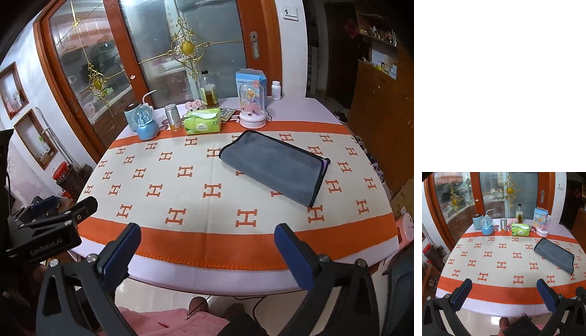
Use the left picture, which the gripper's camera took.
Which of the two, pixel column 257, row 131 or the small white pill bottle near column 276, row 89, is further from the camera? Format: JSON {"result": "small white pill bottle near column 276, row 89"}
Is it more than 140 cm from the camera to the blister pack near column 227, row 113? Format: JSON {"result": false}
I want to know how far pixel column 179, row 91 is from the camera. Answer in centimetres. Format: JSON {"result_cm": 86.7}
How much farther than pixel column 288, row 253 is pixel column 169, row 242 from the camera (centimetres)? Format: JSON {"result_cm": 25.6}
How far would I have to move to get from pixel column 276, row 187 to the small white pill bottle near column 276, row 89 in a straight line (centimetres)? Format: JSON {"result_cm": 59.5}
